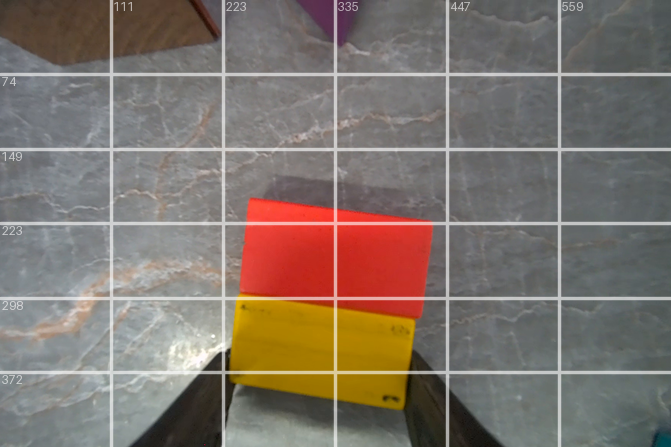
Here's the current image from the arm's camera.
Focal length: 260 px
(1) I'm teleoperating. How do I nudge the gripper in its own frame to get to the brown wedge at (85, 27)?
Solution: left by 3.0 in, up by 4.1 in, forward by 1.5 in
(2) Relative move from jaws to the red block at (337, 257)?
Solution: right by 0.3 in, up by 1.7 in, forward by 0.2 in
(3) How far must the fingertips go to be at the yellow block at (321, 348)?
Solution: 0.8 in
